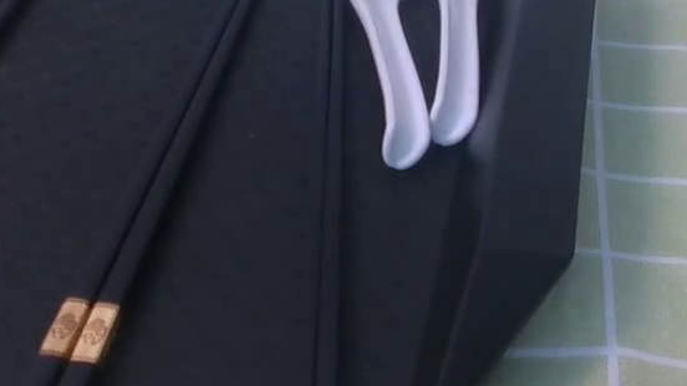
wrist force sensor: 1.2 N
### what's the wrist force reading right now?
1.2 N

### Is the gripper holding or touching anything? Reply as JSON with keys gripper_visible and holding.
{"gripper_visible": false, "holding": null}

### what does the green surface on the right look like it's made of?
It looks like fabric, probably a tablecloth.

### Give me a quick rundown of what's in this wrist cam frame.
A dark tray or box-like surface fills most of the view, with a pair of black chopsticks with gold decorated bands at lower left and two white rounded handle-like ends near the top. A pale green cloth with white grid lines shows along the right side.

### How far away from the viewer does point (464, 100) sit, in centimeters? No need to be exact.
38

### Please tell me the depth of the black tray at (525, 143) as seen from the camera. Use centimeters. No need to be exact.
34

